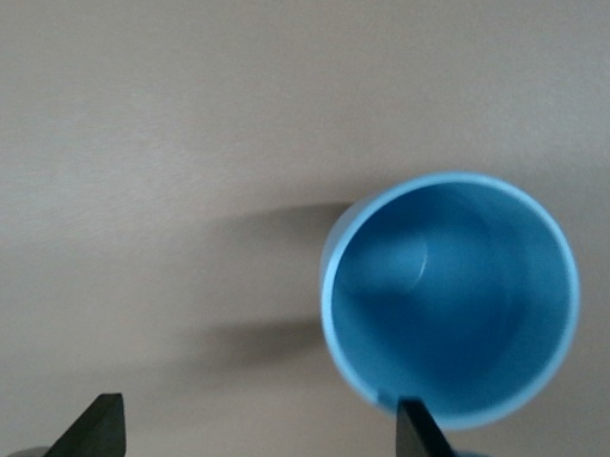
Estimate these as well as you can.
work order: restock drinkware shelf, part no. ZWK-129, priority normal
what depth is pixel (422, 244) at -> approximately 0.241 m
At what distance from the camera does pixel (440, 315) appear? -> approximately 0.218 m
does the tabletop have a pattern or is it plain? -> plain, no obvious pattern
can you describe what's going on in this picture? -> a blue cup sits on a plain greyish-beige surface, seen from above with its open top facing the camera. soft shadows stretch out to its left, and two dark gripper fingertips poke in from the bottom edge.
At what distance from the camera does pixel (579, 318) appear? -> approximately 0.253 m
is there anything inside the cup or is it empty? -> it looks empty
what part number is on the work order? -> the part number is ZWK-129.
